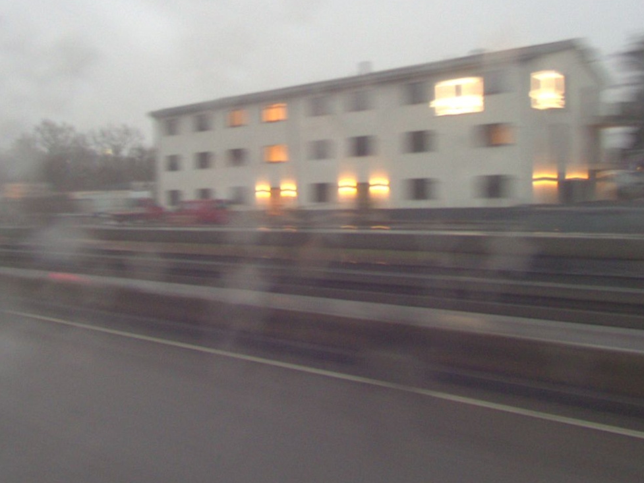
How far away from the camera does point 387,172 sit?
42.0 m

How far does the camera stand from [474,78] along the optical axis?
125 feet

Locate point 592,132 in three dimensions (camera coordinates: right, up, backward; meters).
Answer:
(18.28, 7.20, -45.46)

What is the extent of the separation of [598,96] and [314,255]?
148 feet

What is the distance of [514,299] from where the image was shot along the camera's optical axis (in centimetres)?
613

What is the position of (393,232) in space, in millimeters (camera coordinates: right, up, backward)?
(773, 99, -7288)

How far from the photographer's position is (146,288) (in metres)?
9.62

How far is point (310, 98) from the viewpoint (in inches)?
1776

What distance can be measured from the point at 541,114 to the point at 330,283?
108ft

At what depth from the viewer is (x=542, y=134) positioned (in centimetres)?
3706

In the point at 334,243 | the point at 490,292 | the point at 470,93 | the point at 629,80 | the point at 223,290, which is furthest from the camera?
the point at 470,93

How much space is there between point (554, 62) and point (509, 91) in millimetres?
4189

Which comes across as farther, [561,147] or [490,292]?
[561,147]

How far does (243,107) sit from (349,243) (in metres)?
43.1

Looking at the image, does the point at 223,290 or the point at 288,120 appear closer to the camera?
the point at 223,290

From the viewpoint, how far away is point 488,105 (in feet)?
124

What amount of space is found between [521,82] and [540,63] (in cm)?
156

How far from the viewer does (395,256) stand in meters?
7.15

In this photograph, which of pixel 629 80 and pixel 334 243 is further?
pixel 629 80

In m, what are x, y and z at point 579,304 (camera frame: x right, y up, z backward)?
(2.19, -0.51, -5.77)

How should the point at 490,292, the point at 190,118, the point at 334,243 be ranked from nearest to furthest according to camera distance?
the point at 490,292 < the point at 334,243 < the point at 190,118

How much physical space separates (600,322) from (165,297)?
6.75 m

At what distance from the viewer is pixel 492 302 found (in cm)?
624
